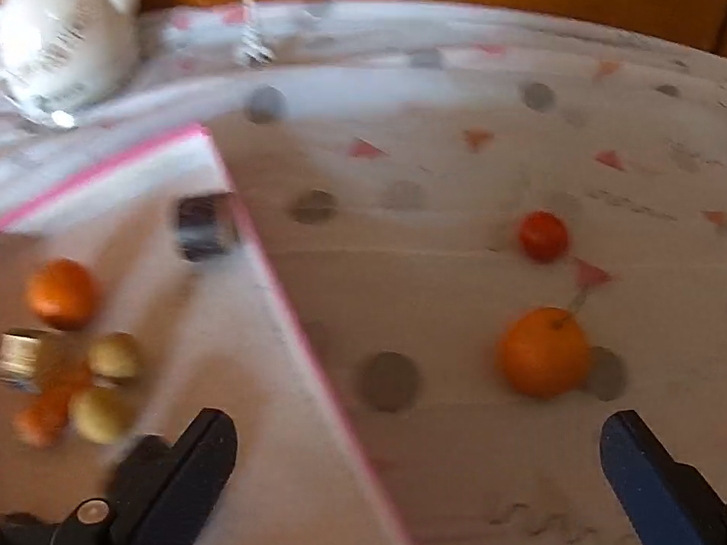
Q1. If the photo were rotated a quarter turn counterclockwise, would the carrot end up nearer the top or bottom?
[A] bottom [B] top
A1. A

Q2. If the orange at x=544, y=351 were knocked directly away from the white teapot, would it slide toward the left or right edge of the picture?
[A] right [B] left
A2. A

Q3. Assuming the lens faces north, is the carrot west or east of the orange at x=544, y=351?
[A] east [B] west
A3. B

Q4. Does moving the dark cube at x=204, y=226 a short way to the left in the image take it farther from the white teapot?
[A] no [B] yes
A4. A

